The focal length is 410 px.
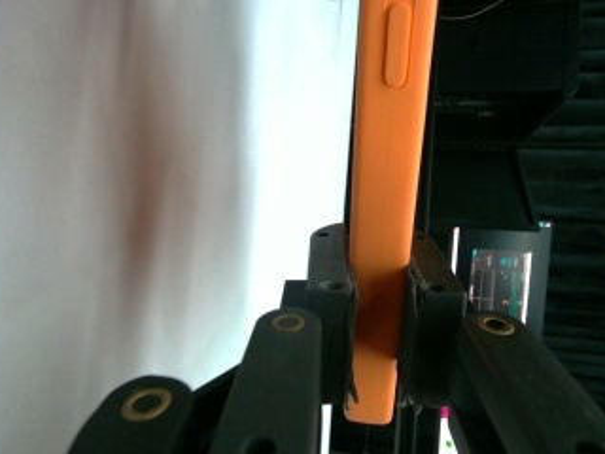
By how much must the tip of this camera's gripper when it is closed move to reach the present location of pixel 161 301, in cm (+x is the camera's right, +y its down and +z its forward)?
(-6.1, 1.6, 2.5)

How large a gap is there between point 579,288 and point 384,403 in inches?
85.16

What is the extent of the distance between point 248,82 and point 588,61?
2013 millimetres

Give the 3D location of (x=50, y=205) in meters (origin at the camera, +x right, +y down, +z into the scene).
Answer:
(-0.057, -0.005, 0.095)

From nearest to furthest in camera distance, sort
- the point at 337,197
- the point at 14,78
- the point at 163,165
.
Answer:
the point at 14,78 → the point at 163,165 → the point at 337,197

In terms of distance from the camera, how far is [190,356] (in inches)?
6.07

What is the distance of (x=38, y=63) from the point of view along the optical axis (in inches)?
3.58

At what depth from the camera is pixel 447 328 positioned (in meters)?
0.075

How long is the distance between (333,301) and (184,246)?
0.279 ft

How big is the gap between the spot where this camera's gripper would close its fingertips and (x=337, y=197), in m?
0.282

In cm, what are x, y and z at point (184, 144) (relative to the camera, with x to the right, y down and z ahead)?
(-4.0, -2.8, 14.4)

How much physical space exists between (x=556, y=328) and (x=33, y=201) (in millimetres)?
2253

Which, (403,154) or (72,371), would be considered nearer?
(403,154)

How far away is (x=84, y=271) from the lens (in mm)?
105

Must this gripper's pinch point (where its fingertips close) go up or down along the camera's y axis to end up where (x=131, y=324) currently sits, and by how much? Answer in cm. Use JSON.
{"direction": "down", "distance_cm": 2.0}

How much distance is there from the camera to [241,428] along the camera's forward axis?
49mm

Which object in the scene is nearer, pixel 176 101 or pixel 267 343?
pixel 267 343

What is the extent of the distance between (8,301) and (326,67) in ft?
0.942

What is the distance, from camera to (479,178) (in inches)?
58.71

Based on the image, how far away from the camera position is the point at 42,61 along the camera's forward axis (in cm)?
9.1

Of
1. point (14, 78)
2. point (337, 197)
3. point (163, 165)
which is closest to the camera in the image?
point (14, 78)

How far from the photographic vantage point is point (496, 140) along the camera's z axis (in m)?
1.558

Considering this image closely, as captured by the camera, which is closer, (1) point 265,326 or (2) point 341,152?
(1) point 265,326

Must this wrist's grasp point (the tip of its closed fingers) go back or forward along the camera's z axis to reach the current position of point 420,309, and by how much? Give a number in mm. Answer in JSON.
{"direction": "back", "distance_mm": 37}

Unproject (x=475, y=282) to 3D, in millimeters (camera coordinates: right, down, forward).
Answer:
(656, 211, 1514)

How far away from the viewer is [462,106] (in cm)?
163.2

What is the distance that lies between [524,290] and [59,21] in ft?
5.471
